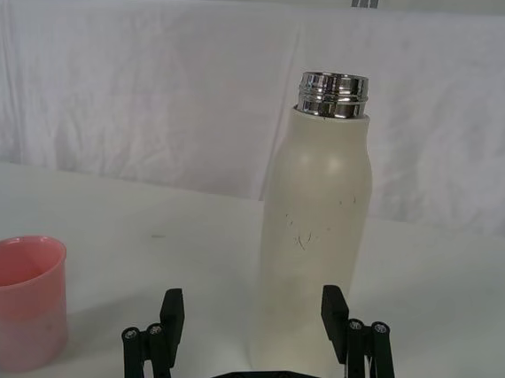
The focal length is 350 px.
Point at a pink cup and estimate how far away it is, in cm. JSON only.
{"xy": [18, 299], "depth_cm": 23.1}
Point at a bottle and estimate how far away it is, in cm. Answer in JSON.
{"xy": [312, 243], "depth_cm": 21.1}
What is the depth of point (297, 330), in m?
0.233
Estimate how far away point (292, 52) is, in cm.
55.7
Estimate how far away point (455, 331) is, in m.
0.327
